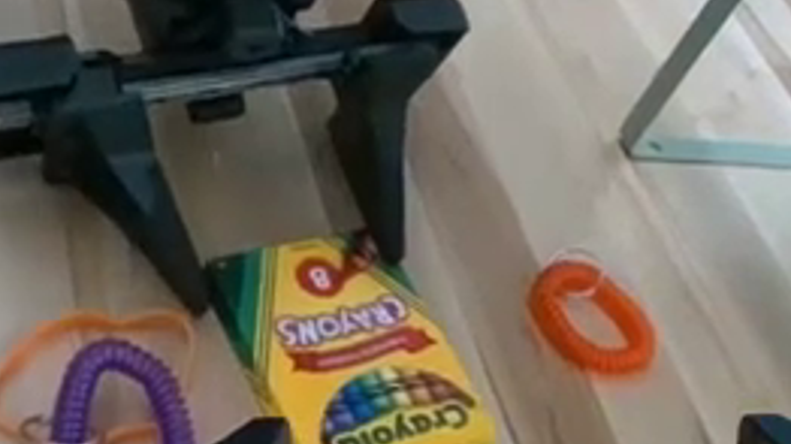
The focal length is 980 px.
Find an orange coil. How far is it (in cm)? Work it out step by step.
Pixel: (575, 279)
Opposite edges: (542, 272), (640, 370)
Span in pixels = sqrt((640 - 542)^2 + (370 - 272)^2) = 139 px
Real span ≈ 5.5 cm
Depth = focal length * real span / span in pixels = 980 * 5.5 / 139 = 38.8 cm
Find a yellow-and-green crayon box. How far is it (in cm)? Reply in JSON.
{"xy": [351, 360], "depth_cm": 33.6}
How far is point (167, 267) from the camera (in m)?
0.325
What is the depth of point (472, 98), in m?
0.467
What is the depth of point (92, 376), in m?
0.292
